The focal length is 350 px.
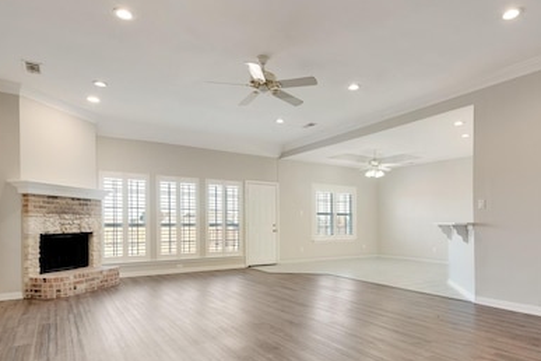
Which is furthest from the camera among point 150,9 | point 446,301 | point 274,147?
point 274,147

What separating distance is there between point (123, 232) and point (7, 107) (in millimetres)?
2976

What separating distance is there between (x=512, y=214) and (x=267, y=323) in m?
3.34

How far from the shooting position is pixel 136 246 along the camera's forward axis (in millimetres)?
7704

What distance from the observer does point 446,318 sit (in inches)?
150

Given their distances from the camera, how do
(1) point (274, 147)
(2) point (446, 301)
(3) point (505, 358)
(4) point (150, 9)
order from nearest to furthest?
1. (3) point (505, 358)
2. (4) point (150, 9)
3. (2) point (446, 301)
4. (1) point (274, 147)

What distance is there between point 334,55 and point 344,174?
6.90 m

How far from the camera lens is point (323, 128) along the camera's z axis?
25.2 ft

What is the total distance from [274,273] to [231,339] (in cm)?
456

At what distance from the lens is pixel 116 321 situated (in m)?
4.13

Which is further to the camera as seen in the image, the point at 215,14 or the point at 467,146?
the point at 467,146

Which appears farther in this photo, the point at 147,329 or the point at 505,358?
the point at 147,329

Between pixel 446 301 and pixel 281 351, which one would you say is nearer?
pixel 281 351

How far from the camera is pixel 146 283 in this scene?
267 inches

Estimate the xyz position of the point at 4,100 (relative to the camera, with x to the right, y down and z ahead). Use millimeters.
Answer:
(-3802, -1112, 5723)

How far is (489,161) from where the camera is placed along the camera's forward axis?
4.53m

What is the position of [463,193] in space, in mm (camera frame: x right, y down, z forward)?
(5202, 376, 9048)

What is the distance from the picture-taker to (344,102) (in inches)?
236

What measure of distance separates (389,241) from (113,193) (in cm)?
796

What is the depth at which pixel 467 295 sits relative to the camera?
15.8 ft

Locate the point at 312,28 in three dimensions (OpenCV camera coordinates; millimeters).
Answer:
(457, -1515, 3775)

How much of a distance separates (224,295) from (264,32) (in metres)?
3.73

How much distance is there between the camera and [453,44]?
154 inches
